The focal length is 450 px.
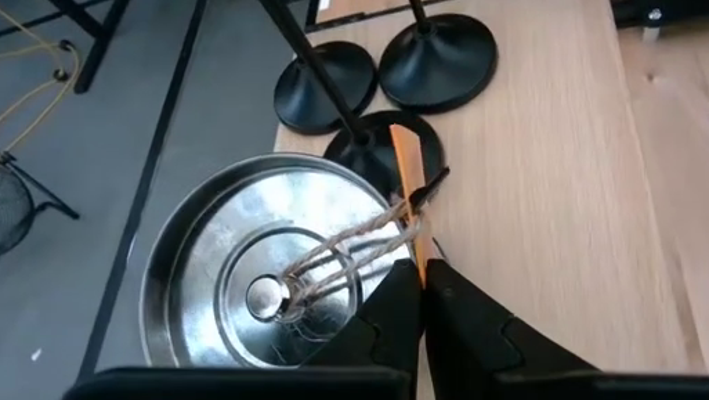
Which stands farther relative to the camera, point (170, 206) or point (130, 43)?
point (130, 43)

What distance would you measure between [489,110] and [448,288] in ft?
0.540

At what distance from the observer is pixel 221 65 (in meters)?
2.091

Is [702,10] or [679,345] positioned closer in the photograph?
[679,345]

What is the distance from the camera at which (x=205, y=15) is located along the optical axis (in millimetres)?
2326

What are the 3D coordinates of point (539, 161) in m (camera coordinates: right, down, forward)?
(0.087, -0.018, 0.205)

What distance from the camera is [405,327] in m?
0.070

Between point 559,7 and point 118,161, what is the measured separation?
2.172m

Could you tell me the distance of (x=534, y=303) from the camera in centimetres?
17.9

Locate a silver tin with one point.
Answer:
(268, 287)

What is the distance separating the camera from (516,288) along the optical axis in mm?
185

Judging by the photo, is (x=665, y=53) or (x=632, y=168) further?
(x=665, y=53)

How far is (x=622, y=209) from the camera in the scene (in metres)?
0.181

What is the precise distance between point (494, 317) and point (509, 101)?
0.583 ft

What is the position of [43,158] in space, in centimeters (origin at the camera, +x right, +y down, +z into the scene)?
(-156.0, -20.7, 230.4)

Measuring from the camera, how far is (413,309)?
7.7 cm

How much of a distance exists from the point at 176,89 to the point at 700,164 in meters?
2.174

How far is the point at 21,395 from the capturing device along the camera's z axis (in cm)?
166.0
